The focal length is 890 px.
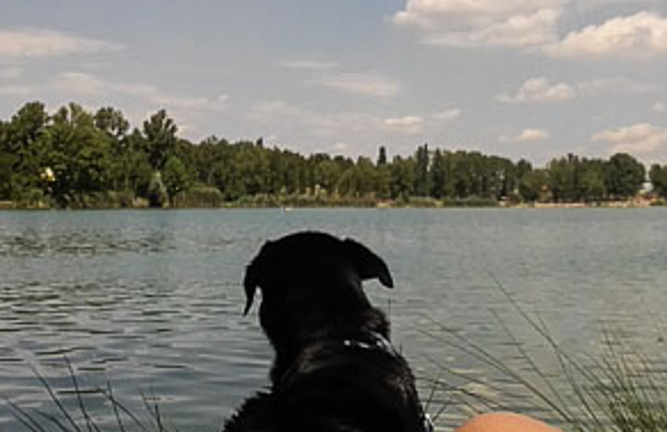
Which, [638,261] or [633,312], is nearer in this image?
[633,312]

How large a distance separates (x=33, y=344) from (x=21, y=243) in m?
34.1

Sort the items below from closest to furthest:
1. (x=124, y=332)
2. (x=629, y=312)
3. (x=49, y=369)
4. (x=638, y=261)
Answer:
(x=49, y=369) → (x=124, y=332) → (x=629, y=312) → (x=638, y=261)

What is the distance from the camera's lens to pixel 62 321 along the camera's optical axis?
1865 cm

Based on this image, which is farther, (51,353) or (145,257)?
(145,257)

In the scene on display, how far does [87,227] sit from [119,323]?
186 ft

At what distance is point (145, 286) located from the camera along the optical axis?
86.5ft

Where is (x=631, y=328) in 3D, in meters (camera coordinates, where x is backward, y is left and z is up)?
(-18.93, -6.08, -2.27)

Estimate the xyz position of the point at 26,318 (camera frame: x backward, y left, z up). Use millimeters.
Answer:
(-18966, 6600, -2205)

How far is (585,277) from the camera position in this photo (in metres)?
30.8

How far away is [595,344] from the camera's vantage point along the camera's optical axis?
1684cm

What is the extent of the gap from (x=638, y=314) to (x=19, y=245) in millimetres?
33643

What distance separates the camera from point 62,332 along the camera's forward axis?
17.1m

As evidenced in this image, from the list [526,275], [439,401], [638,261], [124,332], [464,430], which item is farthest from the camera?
[638,261]

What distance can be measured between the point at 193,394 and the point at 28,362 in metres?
3.50

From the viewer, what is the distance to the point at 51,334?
55.0 ft

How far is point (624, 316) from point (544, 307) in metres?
2.52

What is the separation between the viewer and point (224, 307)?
21.6 meters

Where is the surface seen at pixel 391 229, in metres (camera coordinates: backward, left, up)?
(-77.84, -4.95, -1.13)

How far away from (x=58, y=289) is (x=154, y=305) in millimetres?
4681

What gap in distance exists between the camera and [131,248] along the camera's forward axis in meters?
45.8

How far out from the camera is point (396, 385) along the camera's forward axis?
10.5 feet
